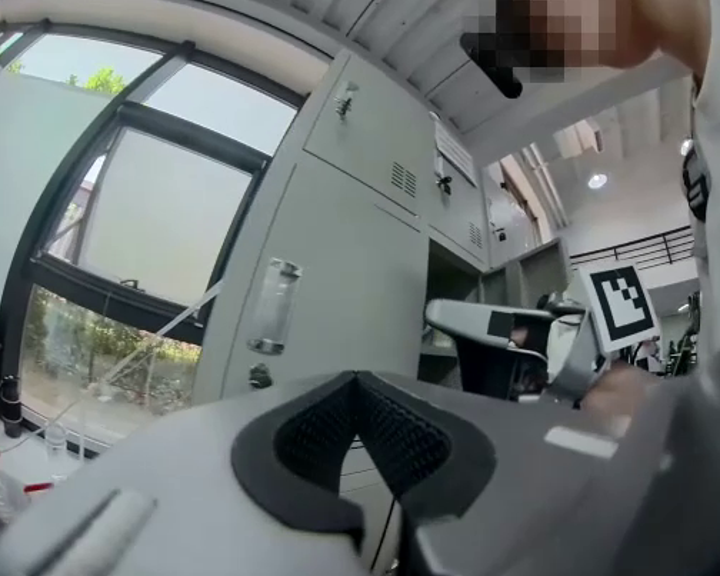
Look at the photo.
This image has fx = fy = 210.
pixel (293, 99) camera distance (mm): 1095
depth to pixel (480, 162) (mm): 1520
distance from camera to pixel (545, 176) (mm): 3862
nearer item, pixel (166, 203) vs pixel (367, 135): pixel (367, 135)
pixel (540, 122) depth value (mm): 1002
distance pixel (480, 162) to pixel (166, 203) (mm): 2199
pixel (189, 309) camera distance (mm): 499
